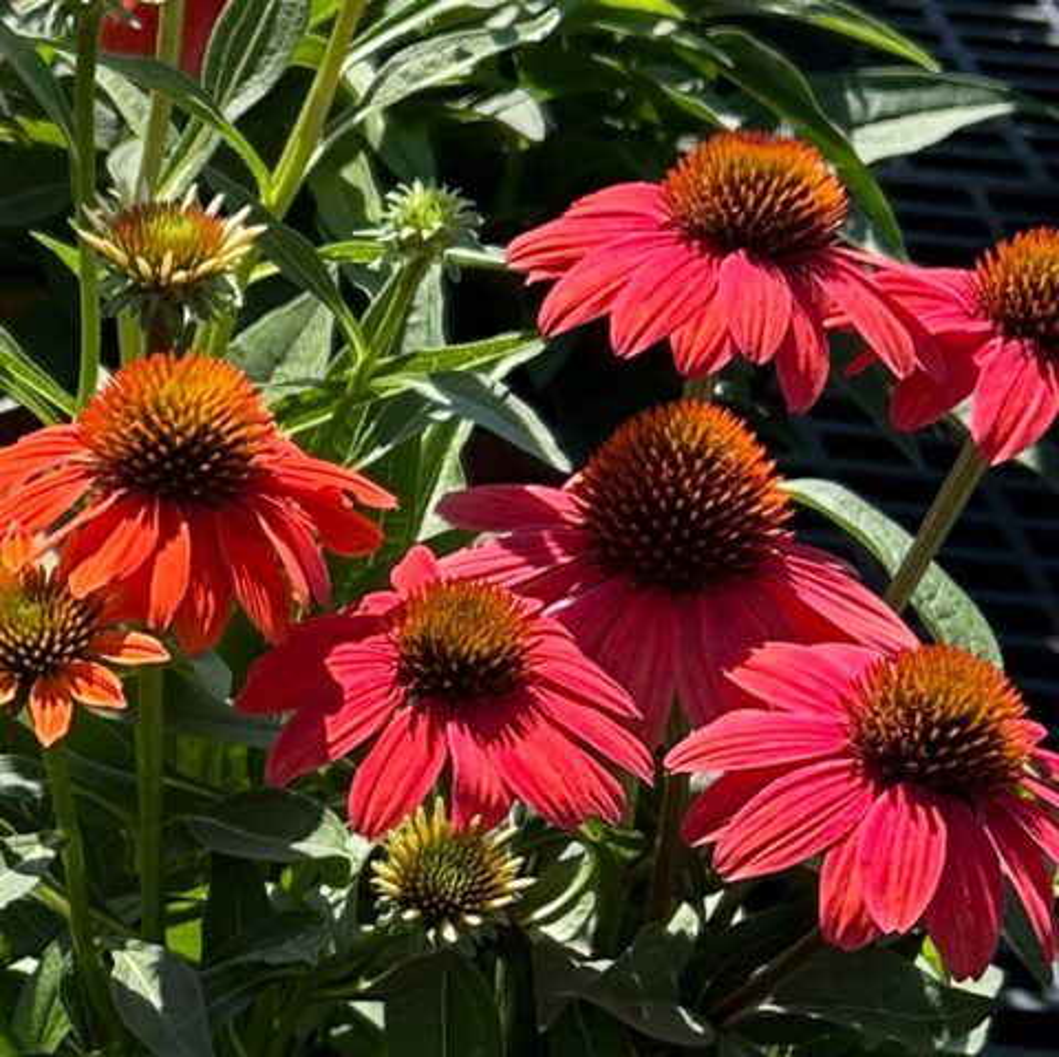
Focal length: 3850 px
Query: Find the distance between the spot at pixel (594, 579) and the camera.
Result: About 64.0 cm.
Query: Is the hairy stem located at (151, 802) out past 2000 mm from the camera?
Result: No.
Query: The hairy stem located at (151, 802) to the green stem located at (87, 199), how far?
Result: About 10.5 cm.
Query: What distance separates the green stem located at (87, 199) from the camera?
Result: About 65.8 cm.
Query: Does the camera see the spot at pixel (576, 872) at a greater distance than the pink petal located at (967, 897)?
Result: Yes.
